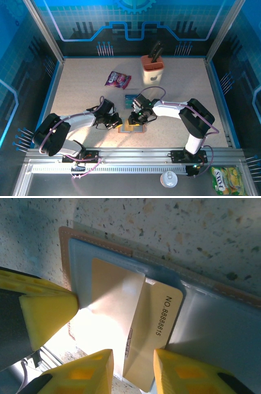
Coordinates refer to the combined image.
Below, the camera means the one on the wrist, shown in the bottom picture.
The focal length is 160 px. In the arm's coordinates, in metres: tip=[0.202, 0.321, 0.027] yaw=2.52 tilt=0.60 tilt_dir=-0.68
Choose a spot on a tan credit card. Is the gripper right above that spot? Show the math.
Tan credit card: pixel (158, 321)
Where the gripper would land: (140, 349)
Error right in the image ≈ 0.012 m
Error up in the image ≈ 0.025 m
Image right, in the arm's axes = (cos(yaw), sin(yaw)) = (cos(2.52), sin(2.52)) = (-0.813, 0.582)
Image up, in the arm's axes = (-sin(yaw), cos(yaw)) = (-0.582, -0.813)
Move = error right · image right + error up · image up = 0.012 · (-0.813, 0.582) + 0.025 · (-0.582, -0.813) = (-0.024, -0.013) m
Goal = tip + move = (0.202, 0.321) + (-0.024, -0.013) = (0.178, 0.308) m
Distance to move = √((-0.024)² + (-0.013)²) = 0.027 m
Lined up (within 0.02 m)? 0.027 ≥ 0.02, so no
